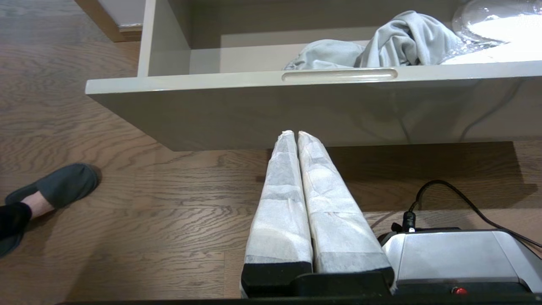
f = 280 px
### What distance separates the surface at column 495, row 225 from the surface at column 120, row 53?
140.2 centimeters

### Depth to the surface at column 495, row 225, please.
81.0 centimeters

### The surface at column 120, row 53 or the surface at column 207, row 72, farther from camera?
the surface at column 120, row 53

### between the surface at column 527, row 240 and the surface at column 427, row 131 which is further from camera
the surface at column 527, row 240

